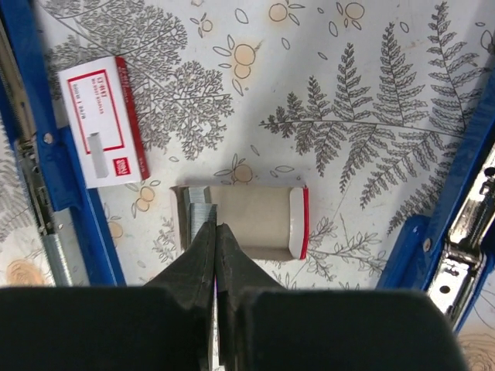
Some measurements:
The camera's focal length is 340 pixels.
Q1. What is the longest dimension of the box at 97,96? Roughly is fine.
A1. 0.07 m

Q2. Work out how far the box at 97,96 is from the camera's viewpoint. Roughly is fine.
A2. 0.18 m

